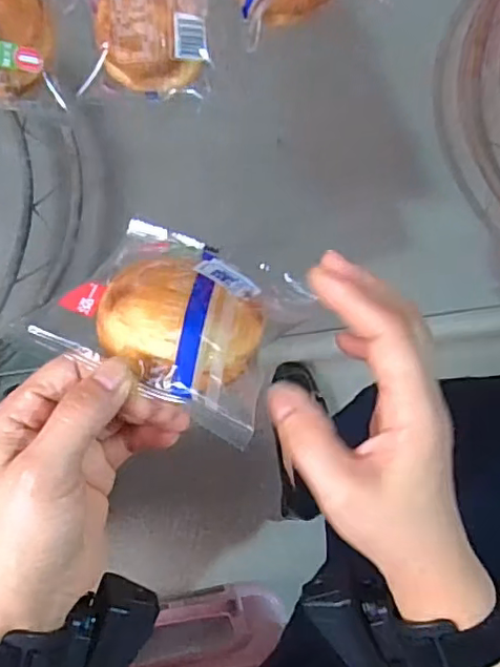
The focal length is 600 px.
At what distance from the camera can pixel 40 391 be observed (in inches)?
9.92

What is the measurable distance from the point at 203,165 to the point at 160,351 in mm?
791

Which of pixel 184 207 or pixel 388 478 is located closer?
pixel 388 478

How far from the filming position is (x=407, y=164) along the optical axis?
3.321 feet

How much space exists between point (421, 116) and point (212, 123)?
344mm

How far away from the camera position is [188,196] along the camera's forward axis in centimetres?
100.9

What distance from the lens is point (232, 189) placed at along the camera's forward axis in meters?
1.015

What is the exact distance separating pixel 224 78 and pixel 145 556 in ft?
2.356

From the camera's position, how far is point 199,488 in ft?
2.739

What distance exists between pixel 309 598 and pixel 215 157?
807 mm

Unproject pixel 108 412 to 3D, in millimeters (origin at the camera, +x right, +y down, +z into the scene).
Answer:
(-59, 33, 241)

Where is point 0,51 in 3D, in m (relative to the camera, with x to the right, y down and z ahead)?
(-0.169, -0.186, 0.421)

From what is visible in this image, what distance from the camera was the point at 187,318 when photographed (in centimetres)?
26.2

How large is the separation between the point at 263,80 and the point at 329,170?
0.166m

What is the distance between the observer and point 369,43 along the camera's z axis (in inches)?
38.34

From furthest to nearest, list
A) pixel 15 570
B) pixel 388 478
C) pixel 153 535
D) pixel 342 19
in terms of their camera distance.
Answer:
1. pixel 342 19
2. pixel 153 535
3. pixel 388 478
4. pixel 15 570

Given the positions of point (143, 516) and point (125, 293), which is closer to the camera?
point (125, 293)

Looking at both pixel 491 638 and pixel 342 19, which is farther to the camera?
pixel 342 19

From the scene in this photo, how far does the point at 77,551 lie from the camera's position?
0.808 feet

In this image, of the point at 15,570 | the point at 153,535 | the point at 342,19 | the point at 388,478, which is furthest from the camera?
the point at 342,19

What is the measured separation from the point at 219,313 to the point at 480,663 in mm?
200

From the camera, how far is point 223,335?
267mm

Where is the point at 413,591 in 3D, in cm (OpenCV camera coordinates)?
(7.6, 12.1, 27.3)
